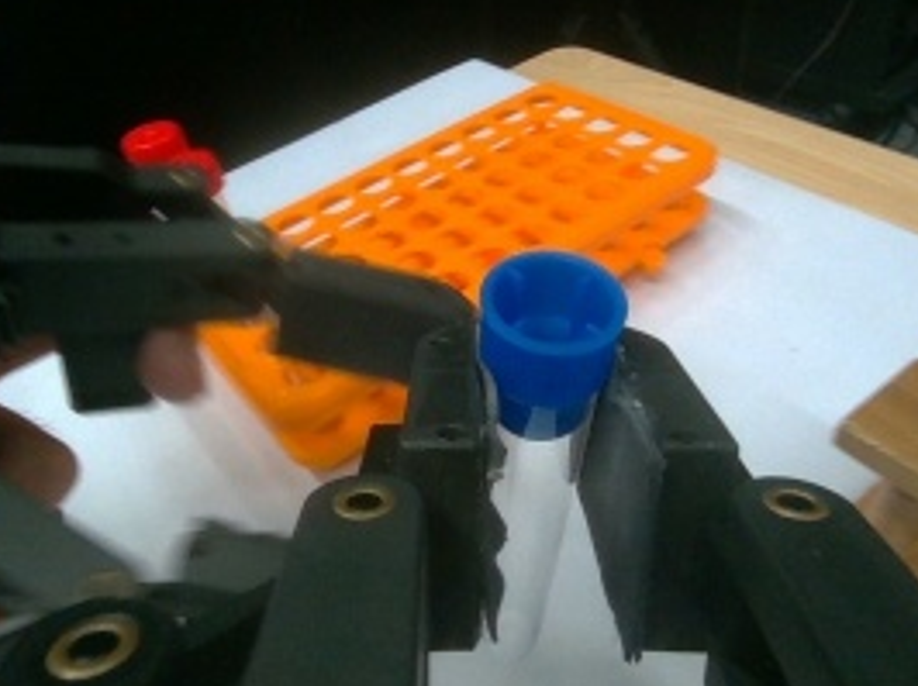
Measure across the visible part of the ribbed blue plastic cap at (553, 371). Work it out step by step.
Real size ≈ 1.9 cm
Opposite edges: (553, 253), (553, 436)
Apparent size = 436 - 253 = 183 px
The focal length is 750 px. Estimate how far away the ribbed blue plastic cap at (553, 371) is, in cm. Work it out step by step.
Distance from the camera = focal length · real size / apparent size = 750 · 1.9 / 183 = 7.8 cm
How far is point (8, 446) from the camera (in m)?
0.152
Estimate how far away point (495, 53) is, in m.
1.506
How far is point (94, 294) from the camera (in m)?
0.137
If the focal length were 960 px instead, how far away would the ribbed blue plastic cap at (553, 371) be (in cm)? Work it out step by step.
Distance from the camera = focal length · real size / apparent size = 960 · 1.9 / 183 = 10.0 cm
